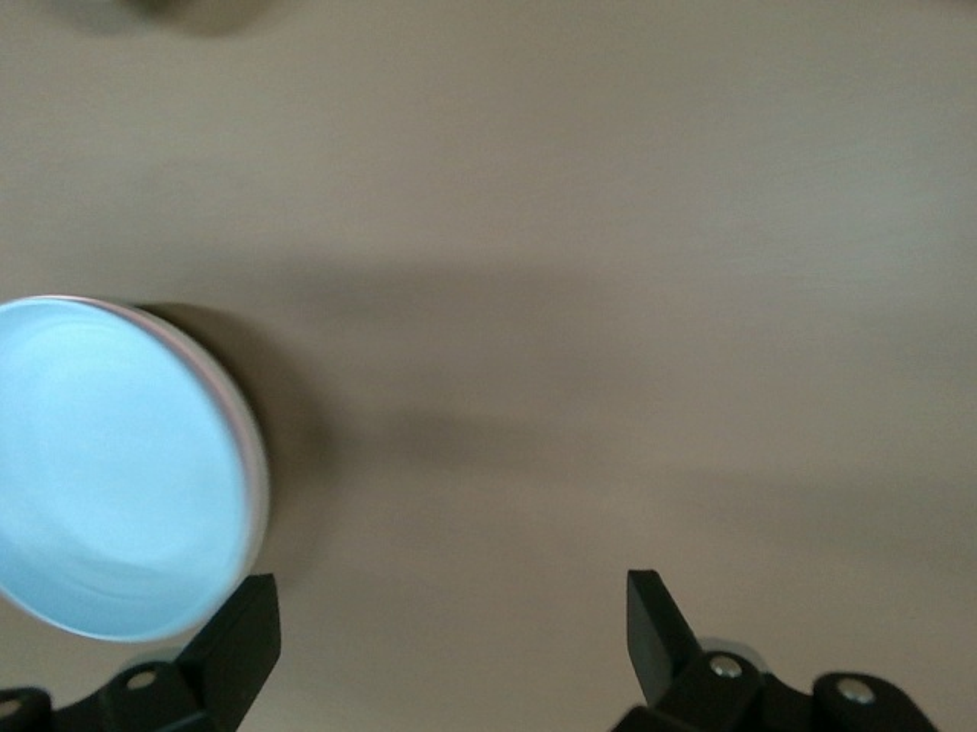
Query: Which way, and how far, should the hand shift sideways to be centered on the blue plate at pixel (115, 465)?
Result: Left by 8.3 in
Query: How far ahead, along the approach direction, is the blue plate at pixel (115, 465) from the gripper fingers?
Result: Approx. 7.2 in
